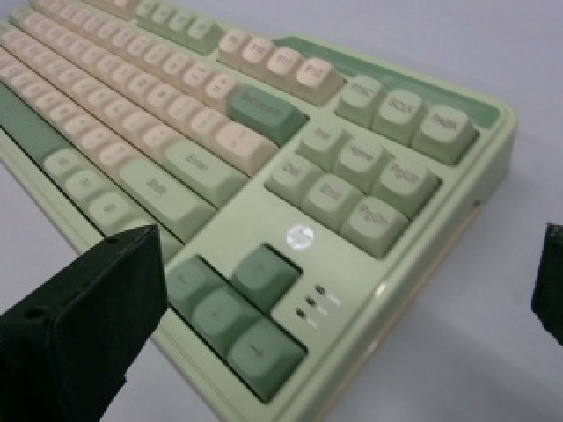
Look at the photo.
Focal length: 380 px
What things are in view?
A keyboard, dark gripper fingers and a pale surface
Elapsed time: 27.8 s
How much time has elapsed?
27.8 s
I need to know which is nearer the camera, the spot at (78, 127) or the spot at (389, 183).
the spot at (389, 183)
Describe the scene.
A green keyboard with cream and green keycaps lies at an angle on a plain, pale surface. Dark gripper fingers show at the left and right edges of the view. Nothing is held between them.
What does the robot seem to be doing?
Possibly reaching toward a keyboard
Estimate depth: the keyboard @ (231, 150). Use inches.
approximately 6.4 inches
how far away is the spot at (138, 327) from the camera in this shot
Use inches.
approximately 3.2 inches
